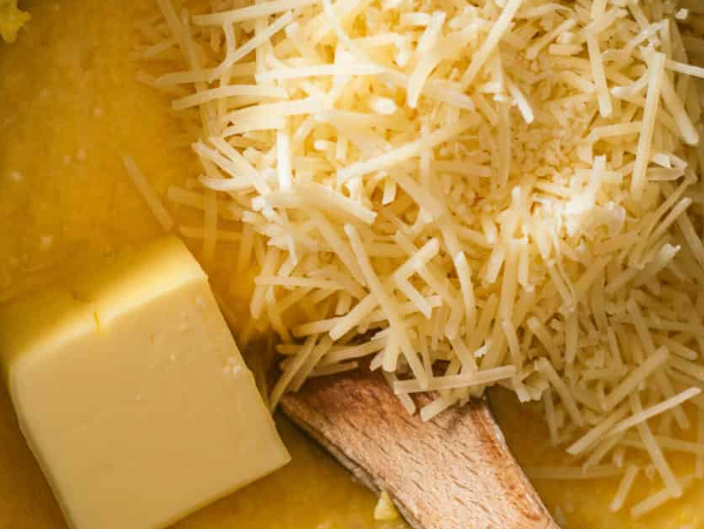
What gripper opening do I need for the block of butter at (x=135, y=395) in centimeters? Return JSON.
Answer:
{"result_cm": 3.6}
